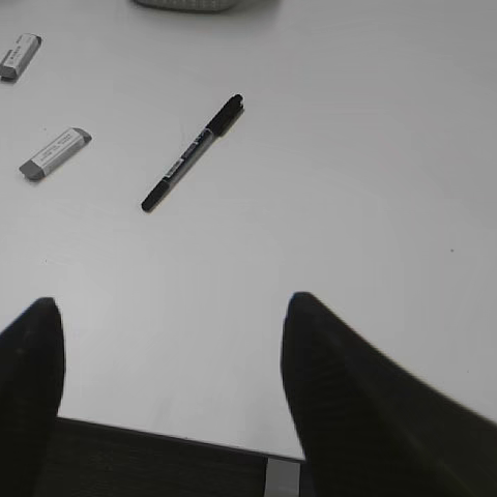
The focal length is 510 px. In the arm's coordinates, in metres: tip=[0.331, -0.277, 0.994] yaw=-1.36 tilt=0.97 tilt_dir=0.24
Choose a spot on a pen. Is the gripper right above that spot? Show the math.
Pen: pixel (216, 126)
Where the gripper would land: (186, 457)
Offset right in the picture ≈ 0.032 m
Offset up in the picture ≈ 0.250 m
Picture right, in the arm's axes = (cos(yaw), sin(yaw)) = (cos(-1.36), sin(-1.36)) = (0.209, -0.978)
Picture up, in the arm's axes = (-sin(yaw), cos(yaw)) = (0.978, 0.209)
Move = offset right · picture right + offset up · picture up = 0.032 · (0.209, -0.978) + 0.250 · (0.978, 0.209) = (0.251, 0.021) m
New position = tip + move = (0.331, -0.277) + (0.251, 0.021) = (0.582, -0.256) m
Length of the move = √(0.251² + 0.021²) = 0.252 m
Lined up (within 0.02 m)? 0.252 ≥ 0.02, so no
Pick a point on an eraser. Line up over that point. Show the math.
Eraser: pixel (19, 56)
Where the gripper would land: (186, 457)
Offset right in the picture ≈ -0.142 m
Offset up in the picture ≈ 0.335 m
Picture right, in the arm's axes = (cos(yaw), sin(yaw)) = (cos(-1.36), sin(-1.36)) = (0.209, -0.978)
Picture up, in the arm's axes = (-sin(yaw), cos(yaw)) = (0.978, 0.209)
Move = offset right · picture right + offset up · picture up = -0.142 · (0.209, -0.978) + 0.335 · (0.978, 0.209) = (0.298, 0.209) m
New position = tip + move = (0.331, -0.277) + (0.298, 0.209) = (0.629, -0.068) m
Length of the move = √(0.298² + 0.209²) = 0.364 m
Lined up before the move (within 0.02 m)? 0.364 ≥ 0.02, so no
